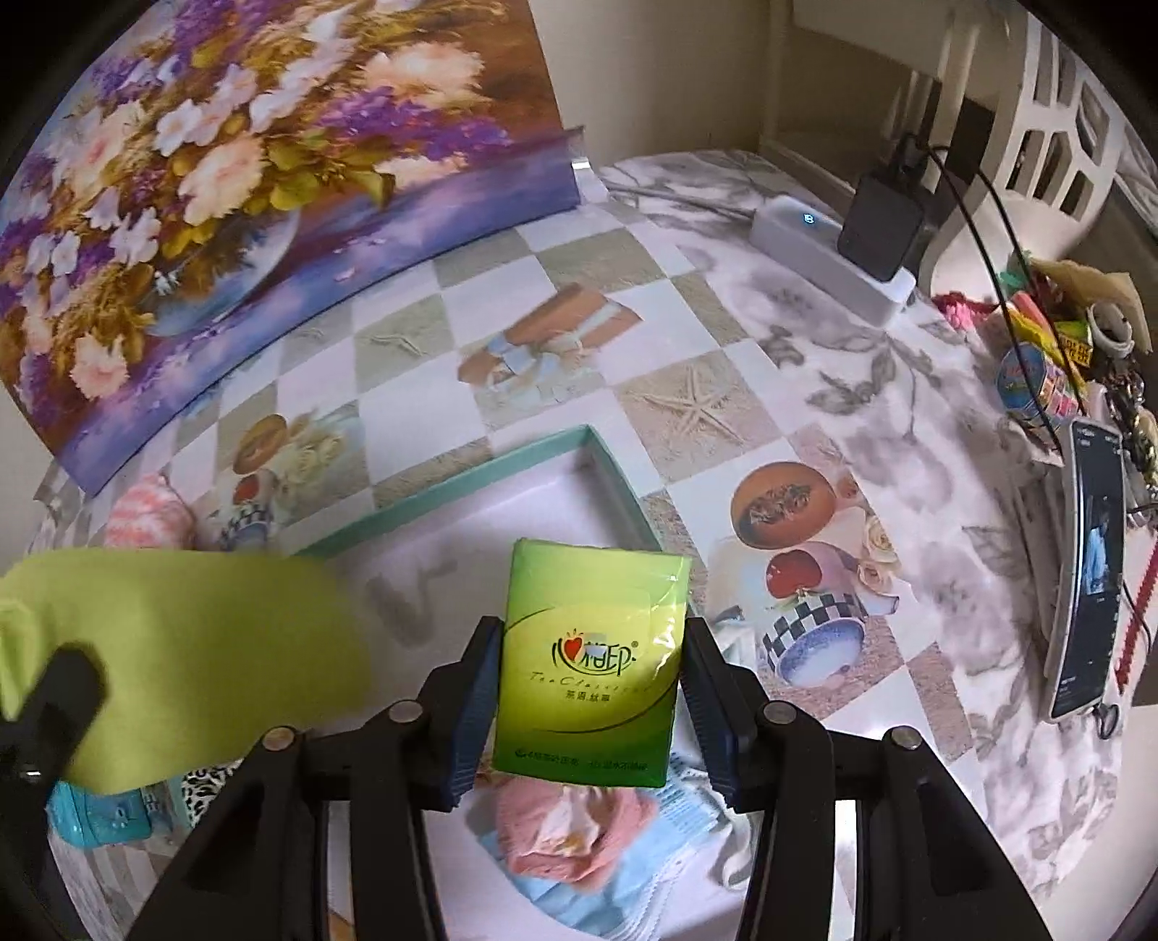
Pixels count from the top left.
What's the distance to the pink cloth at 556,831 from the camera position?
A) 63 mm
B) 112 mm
B
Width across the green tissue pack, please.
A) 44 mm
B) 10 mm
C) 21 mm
A
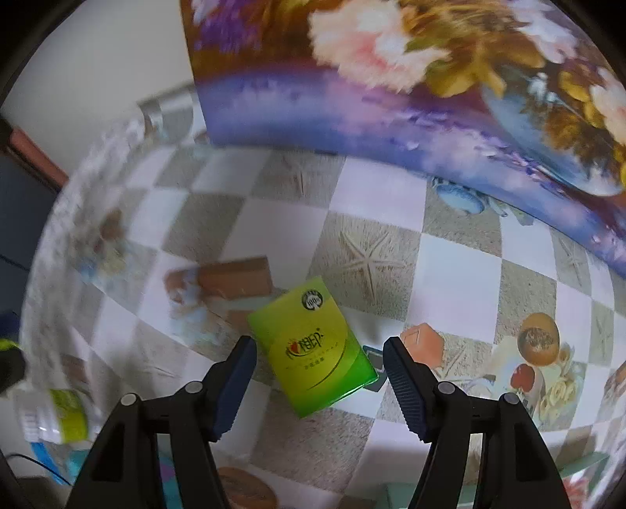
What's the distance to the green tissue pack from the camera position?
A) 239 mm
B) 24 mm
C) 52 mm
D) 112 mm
D
